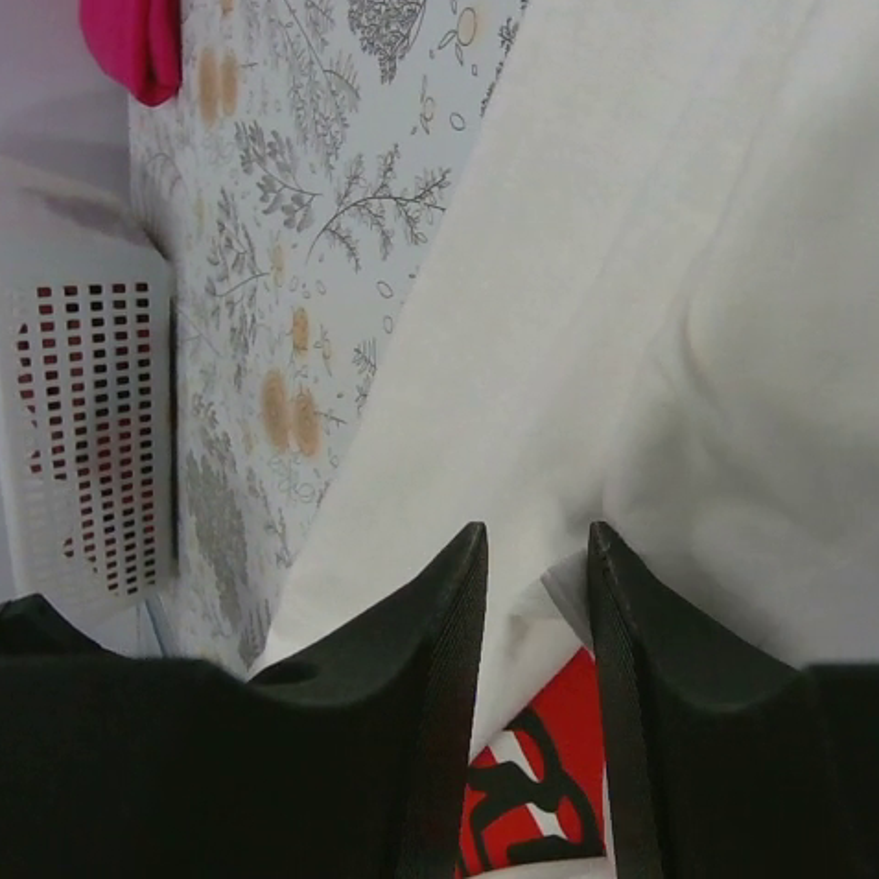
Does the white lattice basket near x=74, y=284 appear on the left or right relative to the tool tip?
Going by the photo, left.

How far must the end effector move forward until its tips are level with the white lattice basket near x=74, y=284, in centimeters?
26.7 cm.

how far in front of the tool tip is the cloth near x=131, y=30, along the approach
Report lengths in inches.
Roughly 14.0 in.

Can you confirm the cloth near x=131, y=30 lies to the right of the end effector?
No

